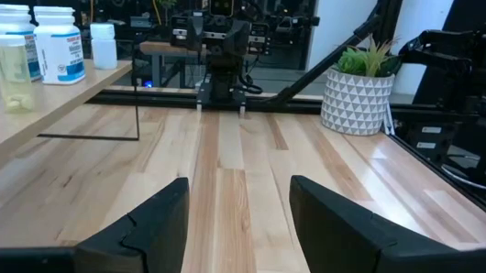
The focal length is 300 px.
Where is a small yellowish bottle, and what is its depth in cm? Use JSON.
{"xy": [5, 45], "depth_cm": 22.7}
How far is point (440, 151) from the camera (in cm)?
77.2
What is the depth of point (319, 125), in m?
0.68
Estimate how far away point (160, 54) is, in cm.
205.9
